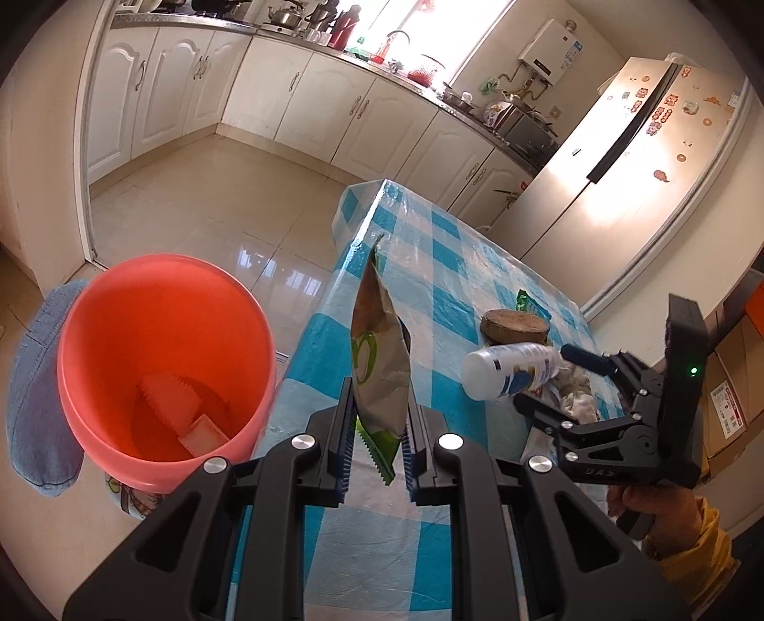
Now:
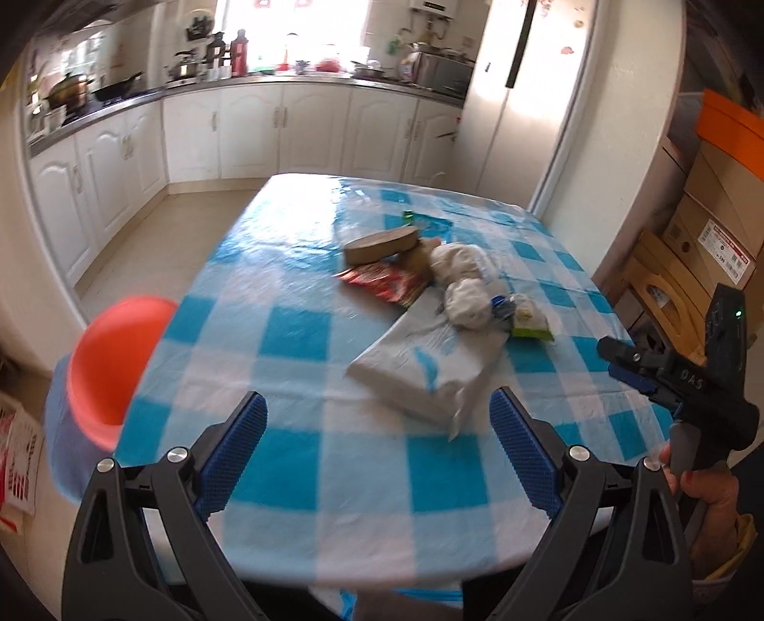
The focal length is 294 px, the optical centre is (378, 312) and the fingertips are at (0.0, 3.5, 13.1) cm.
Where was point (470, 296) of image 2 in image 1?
[588, 413]
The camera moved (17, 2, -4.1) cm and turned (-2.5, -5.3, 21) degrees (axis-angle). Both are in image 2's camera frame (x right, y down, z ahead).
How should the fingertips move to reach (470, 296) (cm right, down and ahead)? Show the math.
Same point in image 1: (588, 413)
Lens distortion: too large to triangulate
Depth: about 25.0 cm
Right of the camera: about 8.1 cm
Down from the camera: about -1.4 cm
From the fingertips = (right, down, depth) - fingertips = (8.1, -1.4, 25.0) - (0.0, 3.5, 13.1) = (8.1, -4.9, 11.9) cm
Is that point where the fingertips would close? no
